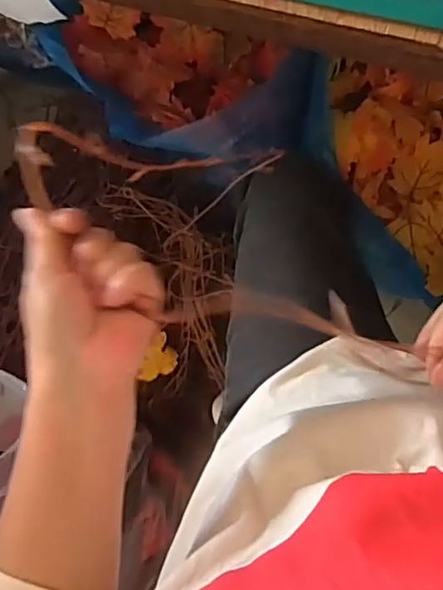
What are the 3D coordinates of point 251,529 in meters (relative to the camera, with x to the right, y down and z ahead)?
(0.019, 0.135, 0.323)

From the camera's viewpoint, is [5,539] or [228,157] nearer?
[5,539]

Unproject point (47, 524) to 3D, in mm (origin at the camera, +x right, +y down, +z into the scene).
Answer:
(-93, 125, 318)

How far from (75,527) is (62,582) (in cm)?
3.0

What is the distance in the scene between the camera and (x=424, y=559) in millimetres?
224

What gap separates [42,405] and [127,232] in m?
0.65

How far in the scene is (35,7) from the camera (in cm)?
42.6

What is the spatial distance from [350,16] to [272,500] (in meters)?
0.30

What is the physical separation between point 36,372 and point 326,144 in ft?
1.58

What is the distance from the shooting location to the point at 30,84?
1.15 metres

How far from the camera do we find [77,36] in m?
0.95

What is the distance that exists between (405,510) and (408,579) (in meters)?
0.06

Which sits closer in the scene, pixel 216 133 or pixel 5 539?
pixel 5 539

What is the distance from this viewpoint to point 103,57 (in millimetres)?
929

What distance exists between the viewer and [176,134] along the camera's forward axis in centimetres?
80.0

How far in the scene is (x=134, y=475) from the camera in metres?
0.81

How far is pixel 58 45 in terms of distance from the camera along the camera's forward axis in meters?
0.91

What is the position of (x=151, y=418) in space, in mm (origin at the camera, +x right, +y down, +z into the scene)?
(-108, 199, 920)

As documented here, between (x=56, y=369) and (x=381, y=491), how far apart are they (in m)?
0.19

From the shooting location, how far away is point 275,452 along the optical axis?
372 mm
